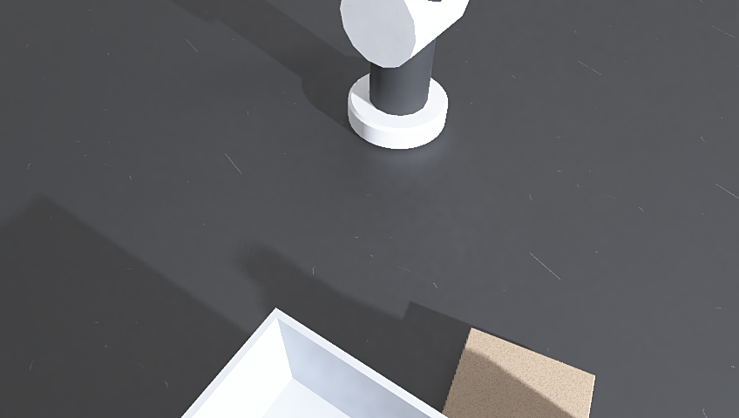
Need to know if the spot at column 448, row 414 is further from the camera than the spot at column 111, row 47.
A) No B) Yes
A)
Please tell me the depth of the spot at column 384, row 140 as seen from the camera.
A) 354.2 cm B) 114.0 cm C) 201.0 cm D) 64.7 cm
D)
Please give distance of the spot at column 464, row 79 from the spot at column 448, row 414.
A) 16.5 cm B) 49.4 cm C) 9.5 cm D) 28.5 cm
B)
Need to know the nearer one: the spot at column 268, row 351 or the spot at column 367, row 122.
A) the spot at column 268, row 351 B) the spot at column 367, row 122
A)
